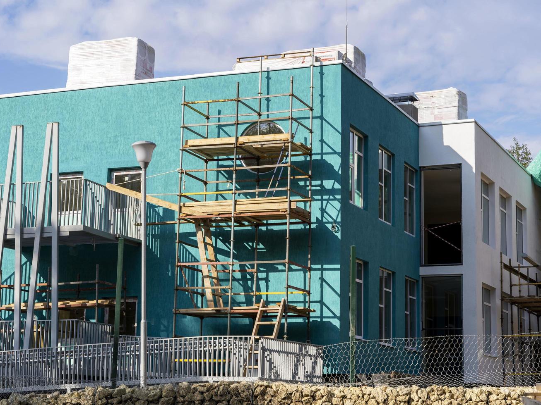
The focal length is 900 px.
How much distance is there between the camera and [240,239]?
23339 mm

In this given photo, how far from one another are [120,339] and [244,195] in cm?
481

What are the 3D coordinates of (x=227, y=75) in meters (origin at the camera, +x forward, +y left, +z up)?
(24.32, 1.15, 3.44)

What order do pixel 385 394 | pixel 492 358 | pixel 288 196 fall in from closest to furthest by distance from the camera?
1. pixel 385 394
2. pixel 288 196
3. pixel 492 358

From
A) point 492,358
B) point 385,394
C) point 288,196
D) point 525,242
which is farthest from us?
point 525,242

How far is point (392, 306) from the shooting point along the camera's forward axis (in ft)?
84.5

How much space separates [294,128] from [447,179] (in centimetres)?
855

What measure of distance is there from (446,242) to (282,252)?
6.83m

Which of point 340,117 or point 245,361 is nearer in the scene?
point 245,361

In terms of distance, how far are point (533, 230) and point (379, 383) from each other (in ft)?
51.5

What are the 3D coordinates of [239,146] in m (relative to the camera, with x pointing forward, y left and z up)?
(22.28, 0.76, 1.39)

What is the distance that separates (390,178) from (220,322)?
6.97 meters

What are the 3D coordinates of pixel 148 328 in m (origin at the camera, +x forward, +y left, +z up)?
(23.57, 3.18, -3.29)

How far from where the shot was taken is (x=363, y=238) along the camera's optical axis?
78.8 feet

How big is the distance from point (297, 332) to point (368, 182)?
491 centimetres

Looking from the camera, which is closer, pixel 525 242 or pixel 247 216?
pixel 247 216

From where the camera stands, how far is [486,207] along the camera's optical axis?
30.1 m

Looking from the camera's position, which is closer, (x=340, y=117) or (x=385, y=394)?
(x=385, y=394)

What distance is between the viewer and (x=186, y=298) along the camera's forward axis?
76.6 feet

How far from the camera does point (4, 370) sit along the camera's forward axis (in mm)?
20479

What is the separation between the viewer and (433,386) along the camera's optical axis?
17.2 metres

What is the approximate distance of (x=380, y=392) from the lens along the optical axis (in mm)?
17201

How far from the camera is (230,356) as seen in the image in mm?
19183
